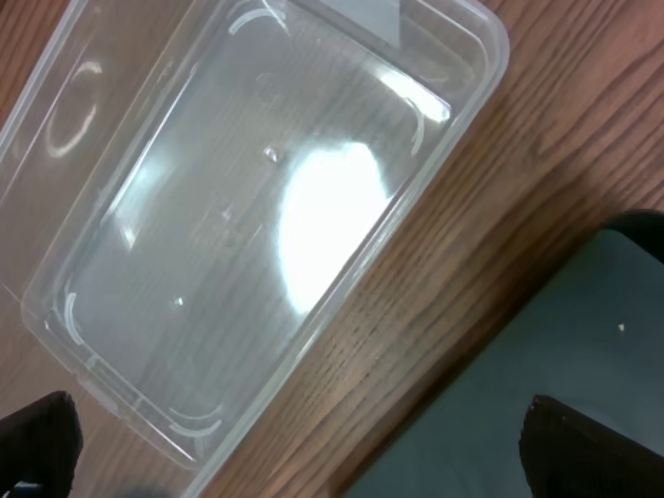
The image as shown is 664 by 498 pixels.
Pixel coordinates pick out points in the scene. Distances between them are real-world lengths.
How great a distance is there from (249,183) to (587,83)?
8.13 inches

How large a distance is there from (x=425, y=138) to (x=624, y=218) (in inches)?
4.70

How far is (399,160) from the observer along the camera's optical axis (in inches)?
11.33

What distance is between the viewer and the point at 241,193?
1.000 ft

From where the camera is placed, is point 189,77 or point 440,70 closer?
point 440,70

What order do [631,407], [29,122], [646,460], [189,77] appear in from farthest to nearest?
[29,122], [189,77], [631,407], [646,460]

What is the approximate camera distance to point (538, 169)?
27.8 centimetres

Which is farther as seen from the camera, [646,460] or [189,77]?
[189,77]

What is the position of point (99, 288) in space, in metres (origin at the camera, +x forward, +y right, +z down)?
(0.328, -0.171, 0.029)

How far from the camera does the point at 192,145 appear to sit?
308 mm

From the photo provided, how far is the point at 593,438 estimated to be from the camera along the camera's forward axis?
77 millimetres

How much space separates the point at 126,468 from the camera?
1.102ft

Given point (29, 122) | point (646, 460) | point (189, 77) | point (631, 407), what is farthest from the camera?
point (29, 122)

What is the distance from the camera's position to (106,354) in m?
0.331

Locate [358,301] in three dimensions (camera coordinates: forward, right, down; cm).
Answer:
(30.0, 1.6, 3.3)

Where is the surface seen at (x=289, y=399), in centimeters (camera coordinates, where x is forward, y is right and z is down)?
(31.1, -2.9, 10.2)

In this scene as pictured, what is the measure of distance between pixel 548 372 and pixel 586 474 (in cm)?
22.5

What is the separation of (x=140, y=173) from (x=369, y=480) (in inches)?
10.15

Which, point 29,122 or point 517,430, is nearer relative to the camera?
point 517,430

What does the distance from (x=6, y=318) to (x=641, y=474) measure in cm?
41.0

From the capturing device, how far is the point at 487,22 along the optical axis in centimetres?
27.5

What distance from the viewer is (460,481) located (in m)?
0.295

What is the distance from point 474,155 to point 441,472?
0.649 ft
